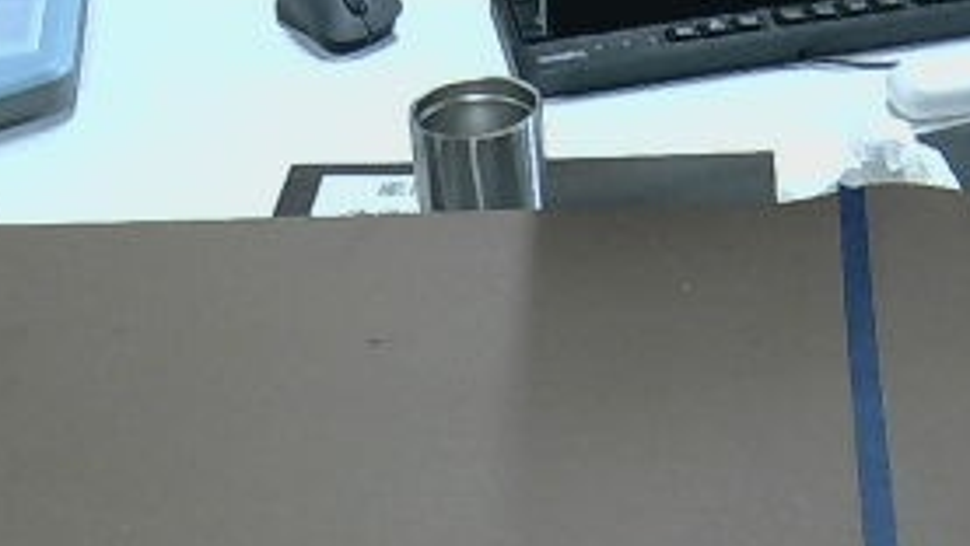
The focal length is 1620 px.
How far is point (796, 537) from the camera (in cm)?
49.1
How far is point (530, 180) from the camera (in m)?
0.69
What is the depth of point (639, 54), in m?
0.92
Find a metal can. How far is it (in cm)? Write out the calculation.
Position in the image: (477, 138)
Endpoints: (411, 145), (541, 145)
Size in the image = 541 − 411 = 130 px
Physical size ≈ 5.4 cm
Distance from the camera = focal length × physical size ÷ size in the image = 1620 × 5.4 ÷ 130 = 67.3 cm
